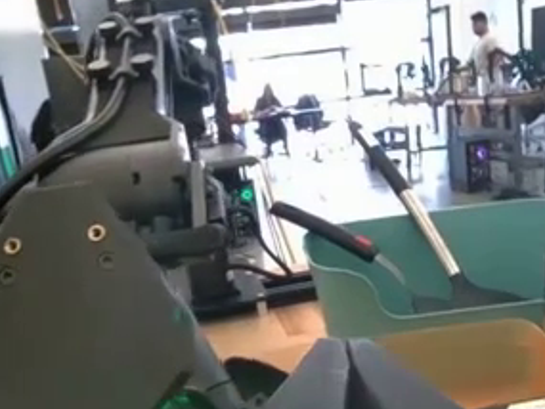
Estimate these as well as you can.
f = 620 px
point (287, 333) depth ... 0.68m.
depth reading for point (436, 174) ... 5.15m.
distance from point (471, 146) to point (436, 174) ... 0.44m.
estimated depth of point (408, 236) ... 0.64m.
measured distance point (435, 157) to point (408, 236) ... 4.72m.
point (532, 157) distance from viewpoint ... 4.37m.
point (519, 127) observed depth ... 4.41m.
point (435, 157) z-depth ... 5.18m.
